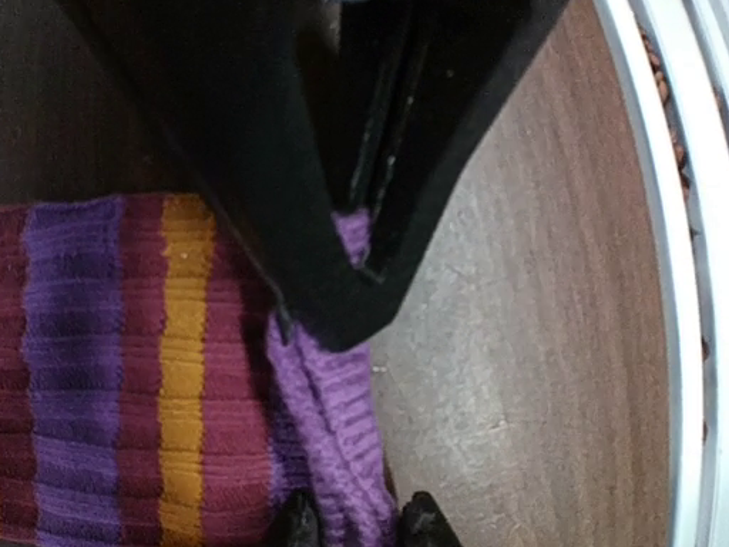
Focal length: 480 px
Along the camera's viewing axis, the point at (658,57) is 0.124 m out.
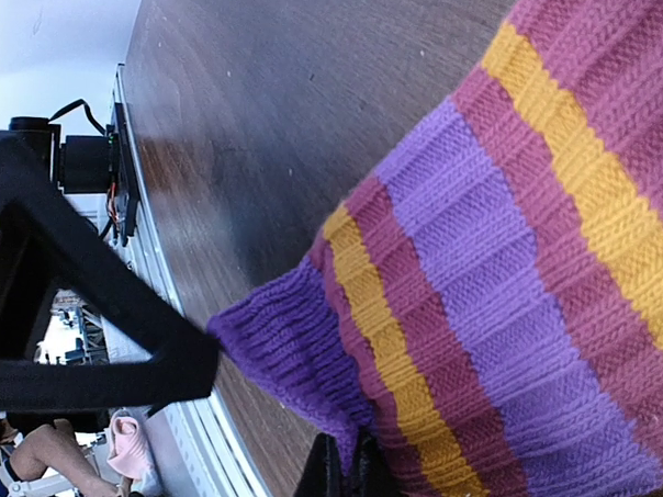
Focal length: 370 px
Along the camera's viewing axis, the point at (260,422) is 0.143 m out.
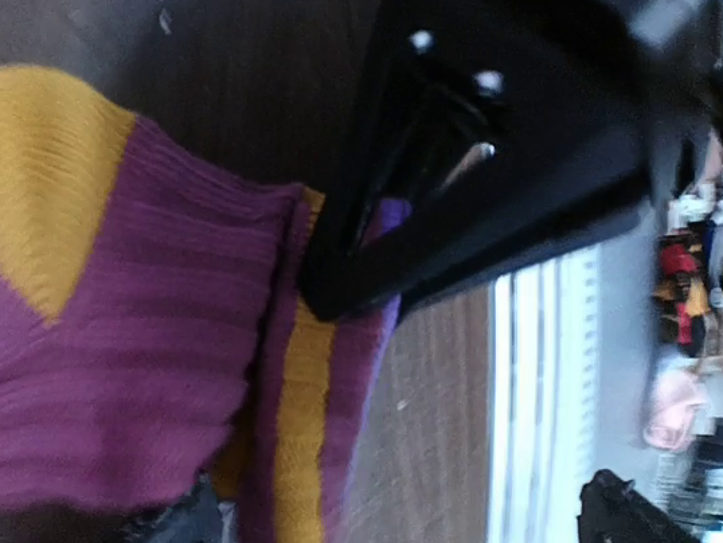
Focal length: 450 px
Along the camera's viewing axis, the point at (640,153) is 0.068 m out.
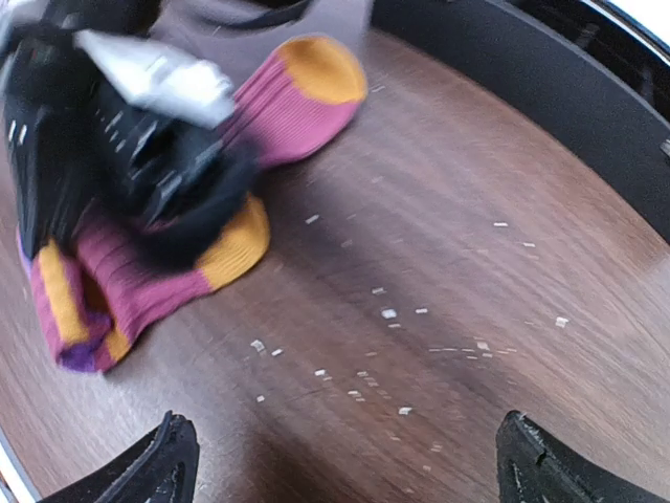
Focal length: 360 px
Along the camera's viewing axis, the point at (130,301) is 0.139 m out.
